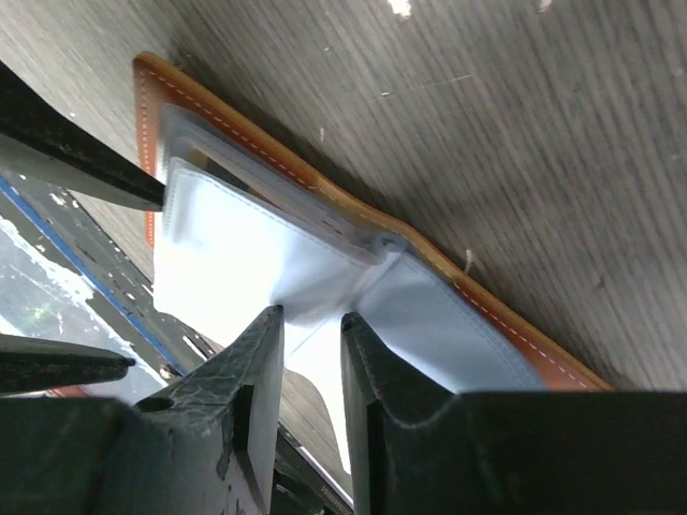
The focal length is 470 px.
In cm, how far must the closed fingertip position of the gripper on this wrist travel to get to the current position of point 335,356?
1.7

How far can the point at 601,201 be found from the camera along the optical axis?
9.2 centimetres

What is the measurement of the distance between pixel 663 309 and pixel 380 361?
2.39 inches

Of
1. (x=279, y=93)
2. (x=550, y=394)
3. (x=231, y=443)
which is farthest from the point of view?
(x=279, y=93)

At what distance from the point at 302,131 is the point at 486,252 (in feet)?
0.18

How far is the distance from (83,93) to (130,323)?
175mm

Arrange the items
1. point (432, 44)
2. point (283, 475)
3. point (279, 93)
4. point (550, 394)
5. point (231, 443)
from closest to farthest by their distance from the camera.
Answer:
point (550, 394), point (231, 443), point (432, 44), point (279, 93), point (283, 475)

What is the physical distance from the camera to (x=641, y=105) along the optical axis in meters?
0.08

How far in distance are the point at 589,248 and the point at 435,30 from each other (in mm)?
54

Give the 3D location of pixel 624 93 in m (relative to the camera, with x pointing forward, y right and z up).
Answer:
(0.078, 0.046, 0.027)

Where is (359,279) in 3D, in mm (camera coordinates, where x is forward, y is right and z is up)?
(124, 4, -6)

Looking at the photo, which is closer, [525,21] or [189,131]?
[525,21]

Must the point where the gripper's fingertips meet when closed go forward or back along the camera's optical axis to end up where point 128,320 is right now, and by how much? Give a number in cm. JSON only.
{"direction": "forward", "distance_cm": 13.9}

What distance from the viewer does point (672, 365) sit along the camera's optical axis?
109mm

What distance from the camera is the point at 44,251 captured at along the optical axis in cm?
28.1

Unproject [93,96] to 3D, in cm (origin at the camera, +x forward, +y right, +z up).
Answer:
(15.3, -8.5, 5.5)

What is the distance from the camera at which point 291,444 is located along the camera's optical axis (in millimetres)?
299

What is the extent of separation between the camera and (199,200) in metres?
0.12

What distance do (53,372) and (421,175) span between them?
0.09m

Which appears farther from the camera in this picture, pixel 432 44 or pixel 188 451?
pixel 432 44

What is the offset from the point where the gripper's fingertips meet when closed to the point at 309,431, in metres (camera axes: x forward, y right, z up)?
(0.116, -0.009, -0.080)

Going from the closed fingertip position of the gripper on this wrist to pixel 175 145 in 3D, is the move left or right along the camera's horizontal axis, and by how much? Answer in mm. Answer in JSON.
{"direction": "left", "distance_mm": 34}

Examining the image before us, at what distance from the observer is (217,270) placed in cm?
14.1

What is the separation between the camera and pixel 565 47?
77 mm

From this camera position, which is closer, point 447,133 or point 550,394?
point 550,394

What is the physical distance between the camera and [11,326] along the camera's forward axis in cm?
56.0

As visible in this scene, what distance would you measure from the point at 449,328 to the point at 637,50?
0.07 m
